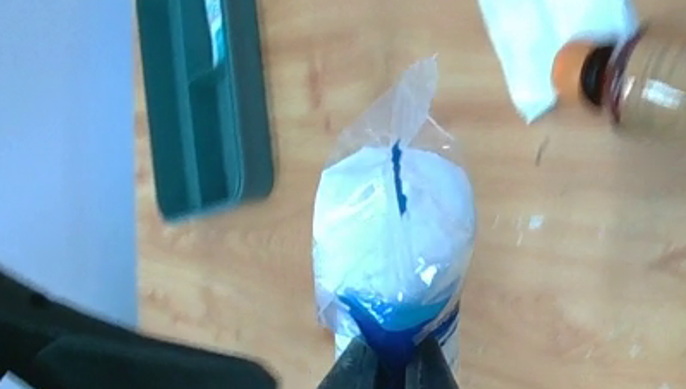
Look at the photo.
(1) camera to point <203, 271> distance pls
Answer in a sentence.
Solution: Point <203, 271> has a depth from the camera of 65.6 centimetres.
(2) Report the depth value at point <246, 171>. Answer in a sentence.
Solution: The image puts point <246, 171> at a depth of 54.3 centimetres.
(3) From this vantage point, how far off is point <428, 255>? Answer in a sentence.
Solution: Measured from the camera, point <428, 255> is 13.0 centimetres away.
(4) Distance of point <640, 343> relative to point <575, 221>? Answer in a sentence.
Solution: The distance separating point <575, 221> and point <640, 343> is roughly 6.4 centimetres.
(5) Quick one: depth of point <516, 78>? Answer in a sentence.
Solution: Point <516, 78> has a depth from the camera of 35.9 centimetres.
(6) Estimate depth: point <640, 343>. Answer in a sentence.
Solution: From the lens, point <640, 343> is about 31.0 centimetres away.
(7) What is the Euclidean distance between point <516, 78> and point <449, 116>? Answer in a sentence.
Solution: As the crow flies, point <516, 78> to point <449, 116> is 5.6 centimetres.
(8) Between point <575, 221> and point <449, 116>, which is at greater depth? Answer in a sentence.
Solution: Comparing how far point <575, 221> and point <449, 116> are from the camera, the farther is point <449, 116>.
